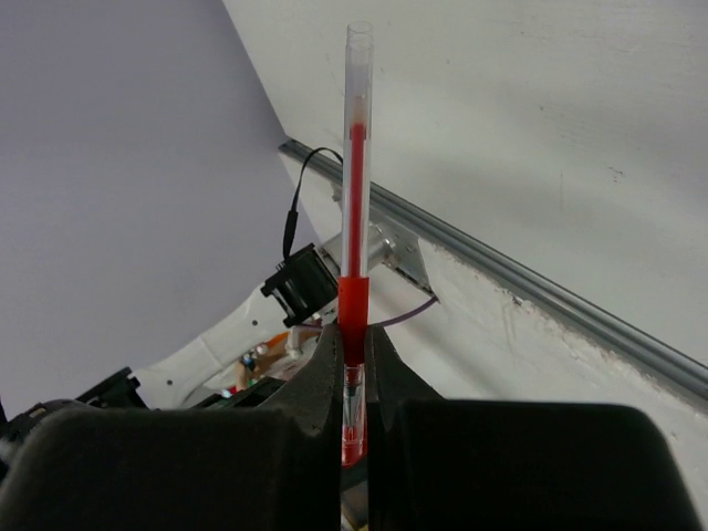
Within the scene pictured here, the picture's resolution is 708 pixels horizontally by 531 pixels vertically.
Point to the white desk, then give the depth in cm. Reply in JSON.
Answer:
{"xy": [531, 111], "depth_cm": 25.2}

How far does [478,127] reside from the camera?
0.30m

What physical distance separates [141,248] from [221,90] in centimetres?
29.0

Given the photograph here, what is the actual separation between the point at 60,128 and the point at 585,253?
25.99 inches

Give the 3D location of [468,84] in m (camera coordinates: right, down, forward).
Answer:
(0.071, -0.120, 0.283)

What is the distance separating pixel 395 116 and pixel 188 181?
45.3 centimetres

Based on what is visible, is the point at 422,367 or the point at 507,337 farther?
the point at 422,367

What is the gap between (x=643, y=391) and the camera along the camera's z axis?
31.0 cm

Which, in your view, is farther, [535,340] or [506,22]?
[535,340]

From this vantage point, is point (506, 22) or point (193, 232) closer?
point (506, 22)

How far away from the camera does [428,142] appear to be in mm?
365

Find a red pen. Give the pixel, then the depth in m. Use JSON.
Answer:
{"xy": [354, 166], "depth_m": 0.133}

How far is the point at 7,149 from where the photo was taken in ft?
1.86

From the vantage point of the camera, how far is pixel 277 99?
631mm

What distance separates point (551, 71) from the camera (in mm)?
225

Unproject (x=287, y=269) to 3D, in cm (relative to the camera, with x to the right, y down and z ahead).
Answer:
(-8.5, 0.1, 51.3)

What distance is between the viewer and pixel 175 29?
605 millimetres

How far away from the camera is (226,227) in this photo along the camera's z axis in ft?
2.58

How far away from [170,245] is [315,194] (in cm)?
26.4
